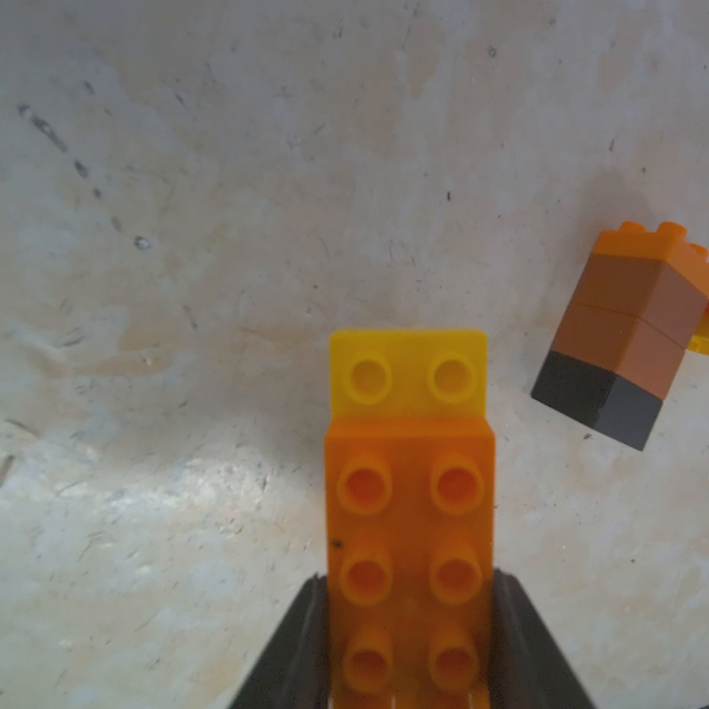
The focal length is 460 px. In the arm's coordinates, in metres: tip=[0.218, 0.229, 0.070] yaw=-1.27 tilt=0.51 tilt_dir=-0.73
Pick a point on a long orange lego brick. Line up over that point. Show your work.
Long orange lego brick: at (408, 529)
Where the gripper would land: (416, 585)
Gap right in the image ≈ -0.006 m
Gap up in the image ≈ 0.021 m
Image right, in the arm's axes = (cos(yaw), sin(yaw)) = (cos(-1.27), sin(-1.27)) = (0.296, -0.955)
Image up, in the arm's axes = (-sin(yaw), cos(yaw)) = (0.955, 0.296)
Move = gap right × image right + gap up × image up = -0.006 × (0.296, -0.955) + 0.021 × (0.955, 0.296) = (0.018, 0.012) m
Goal = tip + move = (0.218, 0.229) + (0.018, 0.012) = (0.236, 0.241) m
Length of the move = √(0.018² + 0.012²) = 0.022 m
Lined up to begin with (within 0.02 m)? 0.022 ≥ 0.02, so no
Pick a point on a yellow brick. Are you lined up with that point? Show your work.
Yellow brick: at (408, 372)
Where the gripper would land: (416, 585)
Gap right in the image ≈ -0.003 m
Gap up in the image ≈ 0.044 m
Image right, in the arm's axes = (cos(yaw), sin(yaw)) = (cos(-1.27), sin(-1.27)) = (0.296, -0.955)
Image up, in the arm's axes = (-sin(yaw), cos(yaw)) = (0.955, 0.296)
Move = gap right × image right + gap up × image up = -0.003 × (0.296, -0.955) + 0.044 × (0.955, 0.296) = (0.041, 0.016) m
Goal = tip + move = (0.218, 0.229) + (0.041, 0.016) = (0.259, 0.245) m
Length of the move = √(0.041² + 0.016²) = 0.044 m
Lined up (within 0.02 m)? 0.044 ≥ 0.02, so no
